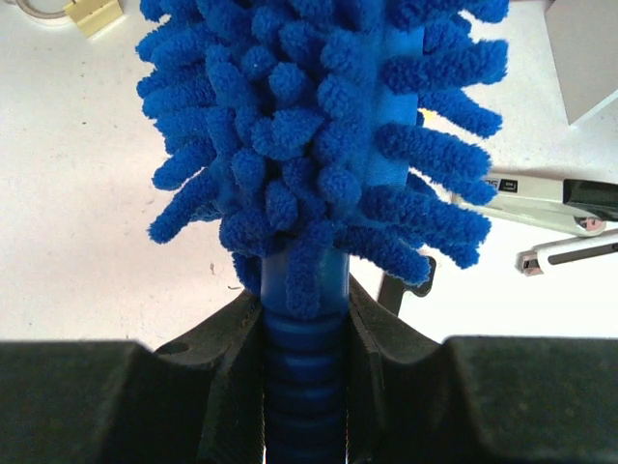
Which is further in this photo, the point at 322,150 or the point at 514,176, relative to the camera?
the point at 514,176

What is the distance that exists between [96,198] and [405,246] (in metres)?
0.373

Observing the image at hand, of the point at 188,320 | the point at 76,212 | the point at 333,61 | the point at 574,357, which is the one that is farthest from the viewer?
the point at 76,212

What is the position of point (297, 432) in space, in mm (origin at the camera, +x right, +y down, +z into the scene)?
(-3, 52, 98)

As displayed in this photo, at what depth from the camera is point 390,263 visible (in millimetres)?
87

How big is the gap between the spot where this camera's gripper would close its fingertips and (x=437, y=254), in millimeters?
253

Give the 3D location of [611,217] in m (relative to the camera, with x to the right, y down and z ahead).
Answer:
(0.272, -0.012, 0.337)

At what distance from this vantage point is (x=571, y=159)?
0.400 meters

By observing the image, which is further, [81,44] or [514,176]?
[81,44]

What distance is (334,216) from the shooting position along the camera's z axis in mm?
87

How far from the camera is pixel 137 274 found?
1.173 feet

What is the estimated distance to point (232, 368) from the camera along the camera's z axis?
6.2cm

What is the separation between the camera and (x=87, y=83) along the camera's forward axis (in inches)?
16.07

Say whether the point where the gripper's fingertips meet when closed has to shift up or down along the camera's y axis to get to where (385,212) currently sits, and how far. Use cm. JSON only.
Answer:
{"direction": "up", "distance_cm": 2.2}

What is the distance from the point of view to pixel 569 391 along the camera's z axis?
0.032 m

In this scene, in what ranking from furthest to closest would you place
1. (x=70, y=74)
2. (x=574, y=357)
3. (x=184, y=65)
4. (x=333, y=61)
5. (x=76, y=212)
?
(x=70, y=74) > (x=76, y=212) > (x=184, y=65) > (x=333, y=61) > (x=574, y=357)

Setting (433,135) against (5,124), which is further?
(5,124)

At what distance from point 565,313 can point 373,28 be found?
382 mm

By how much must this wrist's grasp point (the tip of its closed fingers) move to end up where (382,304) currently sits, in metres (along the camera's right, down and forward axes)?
(0.070, 0.049, 0.202)

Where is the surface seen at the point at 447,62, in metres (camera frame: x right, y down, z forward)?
(0.028, -0.035, 0.077)

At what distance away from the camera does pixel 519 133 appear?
406mm

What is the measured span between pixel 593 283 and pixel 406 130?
0.388 meters

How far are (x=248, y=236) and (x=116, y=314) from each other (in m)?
0.315

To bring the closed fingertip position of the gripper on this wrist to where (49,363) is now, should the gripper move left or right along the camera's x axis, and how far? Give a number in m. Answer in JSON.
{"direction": "left", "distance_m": 0.021}

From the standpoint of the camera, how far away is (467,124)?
9.3cm

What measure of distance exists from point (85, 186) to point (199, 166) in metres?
0.342

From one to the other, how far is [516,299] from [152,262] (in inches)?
13.77
